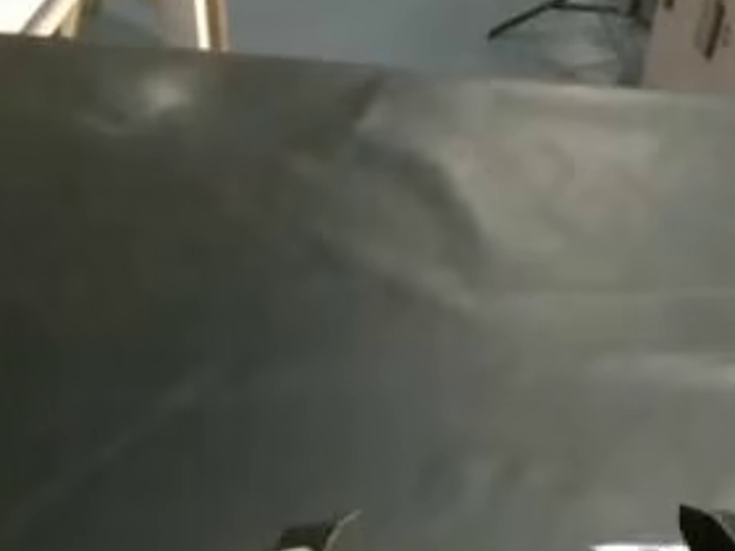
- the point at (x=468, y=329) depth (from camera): 301 millimetres.
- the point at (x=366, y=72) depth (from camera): 434 millimetres.
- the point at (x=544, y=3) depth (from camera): 2516 millimetres.
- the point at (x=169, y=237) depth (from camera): 337 millimetres.
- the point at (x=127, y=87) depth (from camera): 416 millimetres.
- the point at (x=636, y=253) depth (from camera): 334 millimetres.
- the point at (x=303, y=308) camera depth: 308 millimetres.
